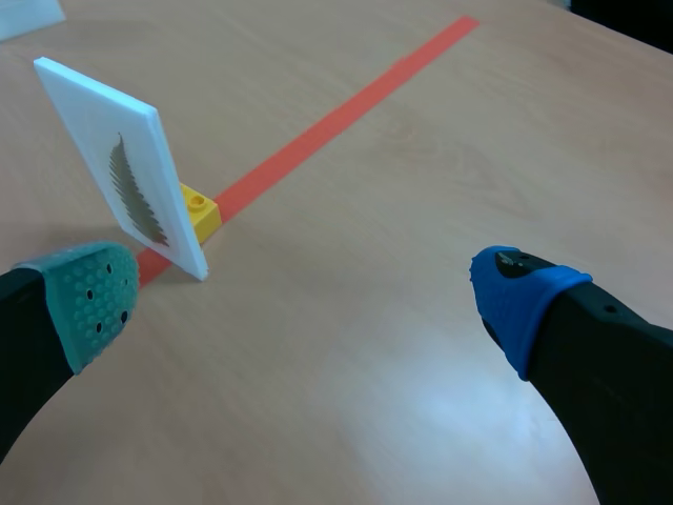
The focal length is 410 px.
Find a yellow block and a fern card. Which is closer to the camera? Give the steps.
Yellow block: at (204, 213), depth ≈ 24.4 cm
Fern card: at (116, 130), depth ≈ 17.3 cm
Depths: 17.3 < 24.4
Closer to the camera: fern card
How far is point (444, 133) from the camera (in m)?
0.323
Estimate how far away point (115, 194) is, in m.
0.221
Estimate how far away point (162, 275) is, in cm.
23.8
